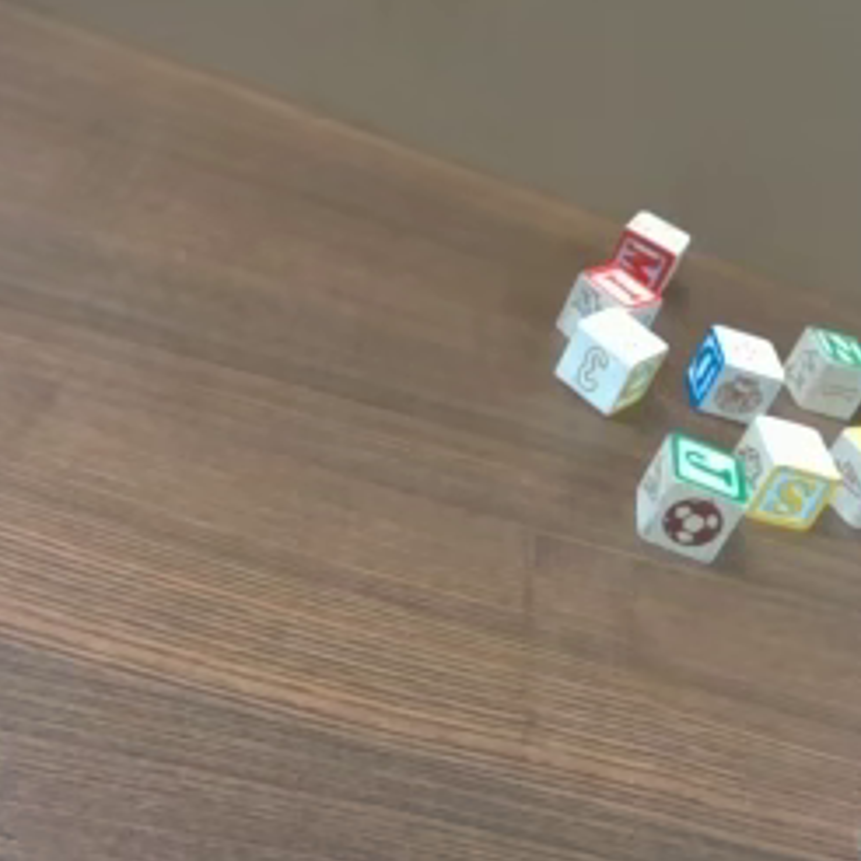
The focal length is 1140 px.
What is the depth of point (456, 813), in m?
0.288
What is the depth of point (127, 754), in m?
0.269
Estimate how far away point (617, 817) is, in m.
0.306
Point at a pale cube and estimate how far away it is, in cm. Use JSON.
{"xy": [610, 358], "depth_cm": 46.4}
